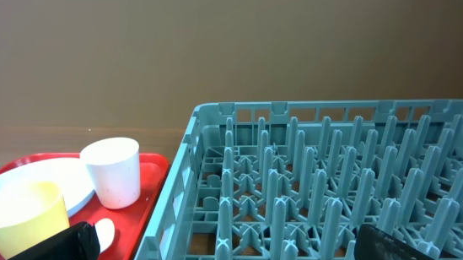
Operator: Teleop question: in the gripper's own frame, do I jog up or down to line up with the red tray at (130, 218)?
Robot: Down.
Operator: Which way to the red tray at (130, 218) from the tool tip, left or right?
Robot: Left.
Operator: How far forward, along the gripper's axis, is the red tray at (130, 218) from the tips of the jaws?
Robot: 21.4 centimetres.
